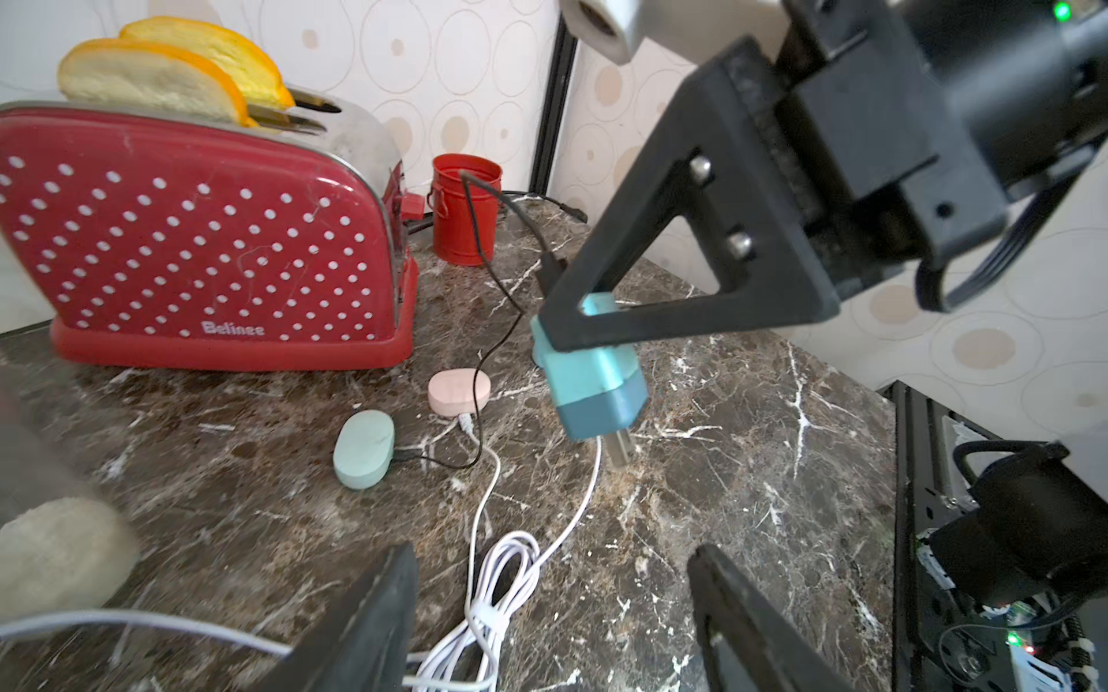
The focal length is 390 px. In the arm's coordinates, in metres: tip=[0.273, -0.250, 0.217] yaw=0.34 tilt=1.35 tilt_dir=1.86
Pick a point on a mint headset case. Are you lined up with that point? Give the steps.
Mint headset case: pixel (363, 448)
Spot straight below the gripper: below the picture
Gap right in the picture ~ -0.111 m
Gap up in the picture ~ 0.145 m
Picture right, in the arm's axes = (cos(yaw), sin(yaw)) = (cos(0.34), sin(0.34)) = (0.943, 0.333)
Picture up, in the arm's axes = (-sin(yaw), cos(yaw)) = (-0.333, 0.943)
Move = gap right * picture right + gap up * picture up = -0.111 * (0.943, 0.333) + 0.145 * (-0.333, 0.943) = (-0.153, 0.100) m
New position = tip + move = (0.273, -0.250) + (-0.153, 0.100) = (0.120, -0.150) m
Length of the move = sqrt((-0.153)**2 + 0.100**2) = 0.183 m
Lined up (within 0.02 m)? 0.183 >= 0.02, so no
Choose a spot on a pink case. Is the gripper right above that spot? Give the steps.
Pink case: pixel (459, 391)
Spot straight below the gripper: below the picture
Gap right in the picture ~ -0.049 m
Gap up in the picture ~ 0.217 m
Picture right, in the arm's axes = (cos(yaw), sin(yaw)) = (cos(0.34), sin(0.34)) = (0.943, 0.333)
Picture up, in the arm's axes = (-sin(yaw), cos(yaw)) = (-0.333, 0.943)
Move = gap right * picture right + gap up * picture up = -0.049 * (0.943, 0.333) + 0.217 * (-0.333, 0.943) = (-0.118, 0.188) m
New position = tip + move = (0.273, -0.250) + (-0.118, 0.188) = (0.155, -0.062) m
Length of the move = sqrt((-0.118)**2 + 0.188**2) = 0.222 m
Lined up (within 0.02 m)? 0.222 >= 0.02, so no
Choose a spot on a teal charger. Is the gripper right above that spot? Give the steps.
Teal charger: pixel (590, 384)
Spot straight below the gripper: below the picture
Gap right in the picture ~ 0.013 m
Gap up in the picture ~ 0.053 m
Picture right, in the arm's axes = (cos(yaw), sin(yaw)) = (cos(0.34), sin(0.34)) = (0.943, 0.333)
Picture up, in the arm's axes = (-sin(yaw), cos(yaw)) = (-0.333, 0.943)
Move = gap right * picture right + gap up * picture up = 0.013 * (0.943, 0.333) + 0.053 * (-0.333, 0.943) = (-0.005, 0.054) m
New position = tip + move = (0.273, -0.250) + (-0.005, 0.054) = (0.268, -0.196) m
Length of the move = sqrt((-0.005)**2 + 0.054**2) = 0.054 m
Lined up (within 0.02 m)? 0.054 >= 0.02, so no
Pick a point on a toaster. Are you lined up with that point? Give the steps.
Toaster: pixel (198, 239)
Spot straight below the gripper: below the picture
Gap right in the picture ~ -0.240 m
Gap up in the picture ~ 0.218 m
Picture right, in the arm's axes = (cos(yaw), sin(yaw)) = (cos(0.34), sin(0.34)) = (0.943, 0.333)
Picture up, in the arm's axes = (-sin(yaw), cos(yaw)) = (-0.333, 0.943)
Move = gap right * picture right + gap up * picture up = -0.240 * (0.943, 0.333) + 0.218 * (-0.333, 0.943) = (-0.299, 0.126) m
New position = tip + move = (0.273, -0.250) + (-0.299, 0.126) = (-0.026, -0.124) m
Length of the move = sqrt((-0.299)**2 + 0.126**2) = 0.324 m
Lined up (within 0.02 m)? 0.324 >= 0.02, so no
